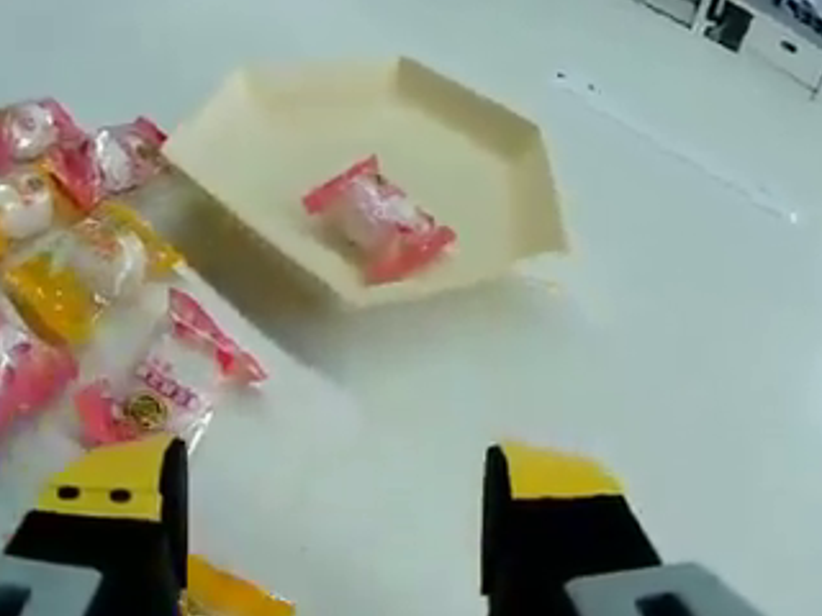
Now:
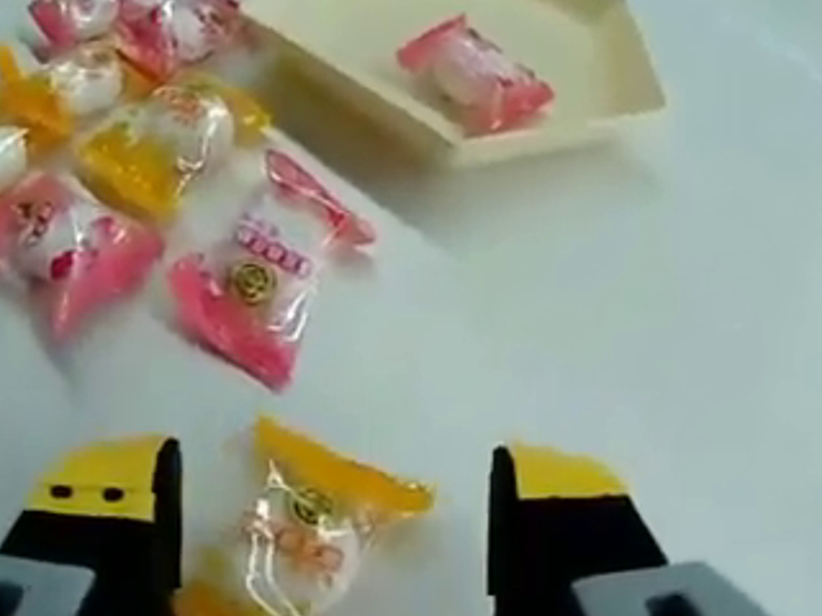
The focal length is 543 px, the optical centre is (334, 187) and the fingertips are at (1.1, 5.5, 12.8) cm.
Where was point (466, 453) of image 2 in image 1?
[326, 576]
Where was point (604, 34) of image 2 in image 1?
[519, 171]
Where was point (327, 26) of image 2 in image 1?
[246, 166]
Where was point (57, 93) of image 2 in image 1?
out of view
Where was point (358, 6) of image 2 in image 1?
[278, 144]
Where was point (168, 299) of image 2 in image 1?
[75, 419]
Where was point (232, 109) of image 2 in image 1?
[146, 246]
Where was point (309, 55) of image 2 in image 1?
[217, 201]
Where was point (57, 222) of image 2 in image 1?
out of view
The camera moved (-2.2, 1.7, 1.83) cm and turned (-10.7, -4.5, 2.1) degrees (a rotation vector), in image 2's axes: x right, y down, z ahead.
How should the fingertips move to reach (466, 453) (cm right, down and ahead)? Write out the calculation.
Match in image 1: (326, 576)
Lens distortion: too large to triangulate
Depth by eye ≈ 14.3 cm
Right of the camera ≈ 3.9 cm
Down from the camera ≈ 7.8 cm
From the fingertips = (right, down, depth) − fingertips = (3.9, 7.8, 14.3) − (1.1, 5.5, 12.8) = (2.8, 2.3, 1.5) cm
Between the fingers? no
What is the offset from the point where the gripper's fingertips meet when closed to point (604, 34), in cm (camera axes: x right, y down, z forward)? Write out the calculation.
Match in image 1: (519, 171)
Lens distortion: too large to triangulate
Depth by eye ≈ 27.3 cm
Right of the camera ≈ 15.4 cm
Down from the camera ≈ -8.7 cm
From the fingertips = (right, down, depth) − fingertips = (15.4, -8.7, 27.3) − (1.1, 5.5, 12.8) = (14.3, -14.2, 14.5) cm
Between the fingers? no
